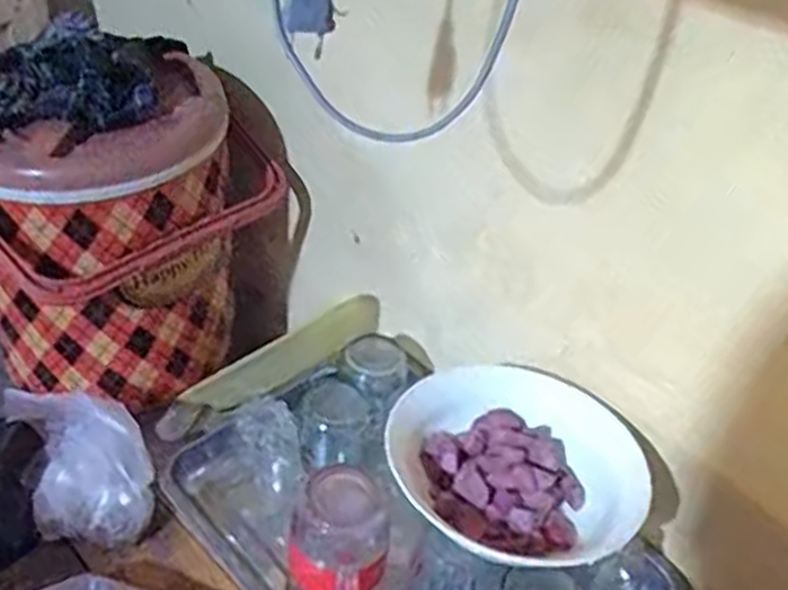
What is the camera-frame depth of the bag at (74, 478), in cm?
73.4
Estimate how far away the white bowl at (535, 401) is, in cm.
64.6
